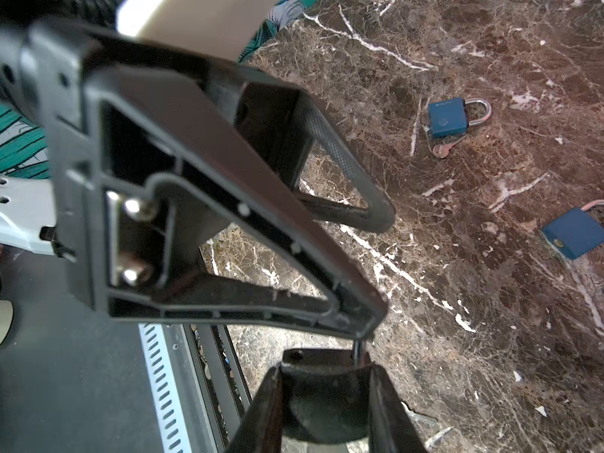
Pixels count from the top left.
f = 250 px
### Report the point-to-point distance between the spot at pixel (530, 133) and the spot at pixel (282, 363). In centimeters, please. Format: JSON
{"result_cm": 36.3}

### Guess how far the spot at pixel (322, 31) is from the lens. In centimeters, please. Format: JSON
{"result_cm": 45.9}

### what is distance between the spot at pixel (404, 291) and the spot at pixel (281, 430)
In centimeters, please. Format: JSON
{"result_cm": 22.9}

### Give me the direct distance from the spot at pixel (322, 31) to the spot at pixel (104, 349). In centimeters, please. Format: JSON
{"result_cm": 60.5}

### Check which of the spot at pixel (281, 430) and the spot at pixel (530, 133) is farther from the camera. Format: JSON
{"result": "spot at pixel (530, 133)"}

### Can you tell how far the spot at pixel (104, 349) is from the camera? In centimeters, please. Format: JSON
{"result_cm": 40.9}

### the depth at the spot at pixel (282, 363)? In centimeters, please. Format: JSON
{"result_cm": 9.1}

